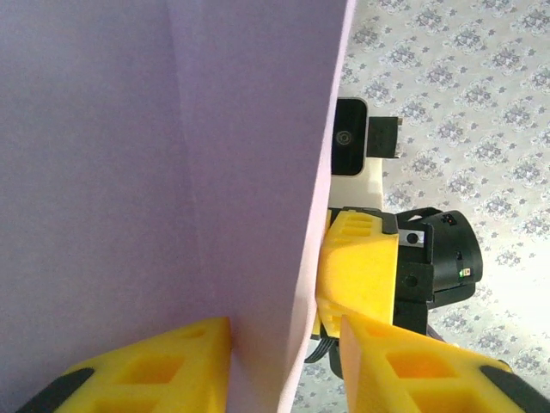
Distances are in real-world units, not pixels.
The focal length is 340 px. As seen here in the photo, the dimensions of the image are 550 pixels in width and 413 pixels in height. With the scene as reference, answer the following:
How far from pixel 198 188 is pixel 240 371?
0.05 m

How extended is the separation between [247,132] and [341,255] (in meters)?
0.05

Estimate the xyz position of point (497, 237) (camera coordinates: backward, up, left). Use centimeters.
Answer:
(-58.7, -5.4, -38.3)

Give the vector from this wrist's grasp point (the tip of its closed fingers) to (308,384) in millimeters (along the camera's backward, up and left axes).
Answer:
(-650, -357, -65)

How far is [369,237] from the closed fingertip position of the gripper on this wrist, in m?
0.05

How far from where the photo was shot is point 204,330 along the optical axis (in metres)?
0.08

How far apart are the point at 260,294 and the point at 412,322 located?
0.12 m

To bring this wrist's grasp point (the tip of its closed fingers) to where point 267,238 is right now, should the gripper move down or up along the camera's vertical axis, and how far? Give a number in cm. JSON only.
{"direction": "up", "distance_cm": 2.8}

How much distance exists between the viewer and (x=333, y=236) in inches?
4.80

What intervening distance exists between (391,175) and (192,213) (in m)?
0.62

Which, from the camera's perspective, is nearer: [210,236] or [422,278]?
[210,236]

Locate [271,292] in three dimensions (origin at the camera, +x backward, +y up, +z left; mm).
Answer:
(-78, -20, 2)

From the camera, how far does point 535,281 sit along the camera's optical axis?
1.842ft

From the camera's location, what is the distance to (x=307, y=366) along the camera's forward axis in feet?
2.46

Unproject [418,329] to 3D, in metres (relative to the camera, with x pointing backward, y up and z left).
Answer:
(-0.165, -0.060, -0.069)

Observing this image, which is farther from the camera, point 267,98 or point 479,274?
point 479,274

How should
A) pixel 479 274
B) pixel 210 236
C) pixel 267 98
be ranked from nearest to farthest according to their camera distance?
pixel 267 98 < pixel 210 236 < pixel 479 274

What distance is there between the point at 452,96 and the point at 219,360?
2.277 feet

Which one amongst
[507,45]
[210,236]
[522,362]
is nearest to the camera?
[210,236]

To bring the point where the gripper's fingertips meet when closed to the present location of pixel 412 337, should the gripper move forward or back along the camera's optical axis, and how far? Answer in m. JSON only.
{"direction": "back", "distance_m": 0.019}

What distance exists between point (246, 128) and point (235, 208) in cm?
1.9

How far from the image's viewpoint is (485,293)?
0.58 m

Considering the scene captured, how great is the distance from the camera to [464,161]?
616 millimetres

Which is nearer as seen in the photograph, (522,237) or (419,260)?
(419,260)

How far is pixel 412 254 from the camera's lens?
183 millimetres

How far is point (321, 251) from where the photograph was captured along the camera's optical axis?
0.349 ft

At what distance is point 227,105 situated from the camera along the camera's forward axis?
7.3 cm
